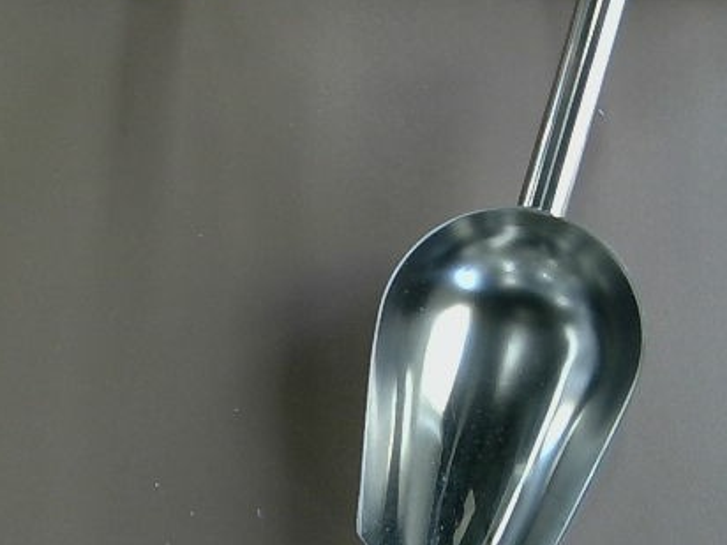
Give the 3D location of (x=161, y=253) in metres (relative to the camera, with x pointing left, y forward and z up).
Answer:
(0.087, 0.354, 0.008)

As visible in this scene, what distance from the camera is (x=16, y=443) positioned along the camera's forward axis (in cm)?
33.4

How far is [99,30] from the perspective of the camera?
385 millimetres

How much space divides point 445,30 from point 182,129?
12.7cm

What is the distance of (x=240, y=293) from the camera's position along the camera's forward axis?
0.347m

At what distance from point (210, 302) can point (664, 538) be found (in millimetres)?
206

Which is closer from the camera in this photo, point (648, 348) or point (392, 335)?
point (392, 335)

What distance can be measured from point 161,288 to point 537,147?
0.166 m

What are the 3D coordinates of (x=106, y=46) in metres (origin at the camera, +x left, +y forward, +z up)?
(0.118, 0.382, 0.104)

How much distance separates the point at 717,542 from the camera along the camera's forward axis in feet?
1.020

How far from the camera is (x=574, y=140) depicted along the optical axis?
30.7 cm

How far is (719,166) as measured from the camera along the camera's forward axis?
1.158ft

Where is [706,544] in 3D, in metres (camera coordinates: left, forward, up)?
(-0.133, 0.311, -0.105)

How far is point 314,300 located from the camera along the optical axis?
1.132 feet

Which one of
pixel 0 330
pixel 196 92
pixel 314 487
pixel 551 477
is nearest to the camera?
pixel 551 477

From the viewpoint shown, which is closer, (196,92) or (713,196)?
(713,196)

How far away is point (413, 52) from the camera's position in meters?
0.374

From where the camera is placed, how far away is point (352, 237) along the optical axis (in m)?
0.352

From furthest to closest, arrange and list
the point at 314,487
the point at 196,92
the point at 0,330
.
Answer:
the point at 196,92 > the point at 0,330 > the point at 314,487

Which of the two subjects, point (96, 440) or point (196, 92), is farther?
point (196, 92)

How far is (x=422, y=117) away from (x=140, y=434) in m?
0.183

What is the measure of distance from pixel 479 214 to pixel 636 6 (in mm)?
148

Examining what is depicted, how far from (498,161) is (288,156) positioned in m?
0.092
